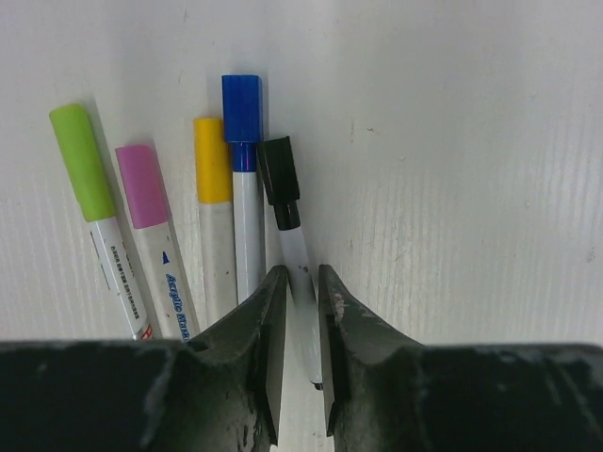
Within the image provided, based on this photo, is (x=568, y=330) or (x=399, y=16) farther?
(x=568, y=330)

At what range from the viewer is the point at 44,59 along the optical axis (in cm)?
13.3

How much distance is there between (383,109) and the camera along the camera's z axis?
137 mm

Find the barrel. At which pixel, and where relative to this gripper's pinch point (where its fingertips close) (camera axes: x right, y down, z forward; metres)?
[300,264], offset (0.000, -0.004, -0.007)

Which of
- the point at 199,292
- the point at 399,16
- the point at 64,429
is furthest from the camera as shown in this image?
the point at 199,292

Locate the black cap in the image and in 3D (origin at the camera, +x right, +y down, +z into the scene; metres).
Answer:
[278,169], at (-0.010, -0.020, 0.132)

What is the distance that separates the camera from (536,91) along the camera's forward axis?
136 millimetres

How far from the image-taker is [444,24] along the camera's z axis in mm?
131

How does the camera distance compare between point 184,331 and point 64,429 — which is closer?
point 64,429

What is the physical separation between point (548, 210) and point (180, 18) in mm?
158

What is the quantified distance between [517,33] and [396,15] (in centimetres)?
4.5

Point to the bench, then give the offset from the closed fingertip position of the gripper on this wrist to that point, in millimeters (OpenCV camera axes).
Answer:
[452, 141], offset (58, -51, -9)

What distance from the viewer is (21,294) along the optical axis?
0.498 feet

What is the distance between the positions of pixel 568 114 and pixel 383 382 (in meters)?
0.146

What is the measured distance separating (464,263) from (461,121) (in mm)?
56

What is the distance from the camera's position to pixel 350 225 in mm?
146

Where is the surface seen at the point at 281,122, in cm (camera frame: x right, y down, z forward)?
(-1.0, -3.9, 13.8)

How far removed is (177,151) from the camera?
14.0 cm

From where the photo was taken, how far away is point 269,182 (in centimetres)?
13.3

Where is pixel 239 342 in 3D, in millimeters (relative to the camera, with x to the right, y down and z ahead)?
(-14, 24, 76)
